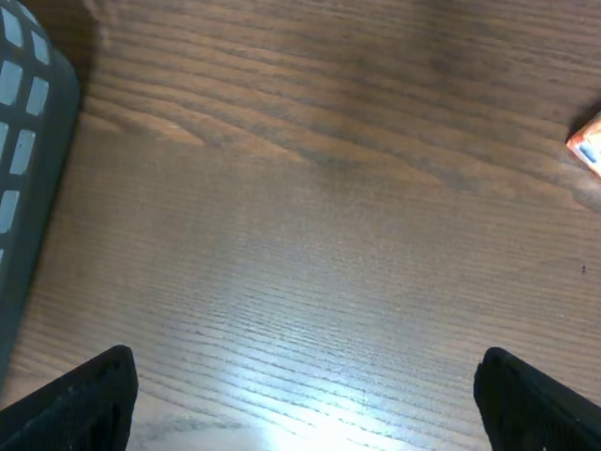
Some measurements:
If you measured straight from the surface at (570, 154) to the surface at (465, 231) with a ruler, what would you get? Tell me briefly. The straight-line distance between the surface at (570, 154) and the surface at (465, 231) is 81 millimetres.
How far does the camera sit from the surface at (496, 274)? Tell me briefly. Seen from the camera, the surface at (496, 274) lies at a depth of 259 millimetres.
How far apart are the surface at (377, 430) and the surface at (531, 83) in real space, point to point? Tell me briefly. The estimated distance from the surface at (531, 83) to the surface at (377, 430) is 246 millimetres.
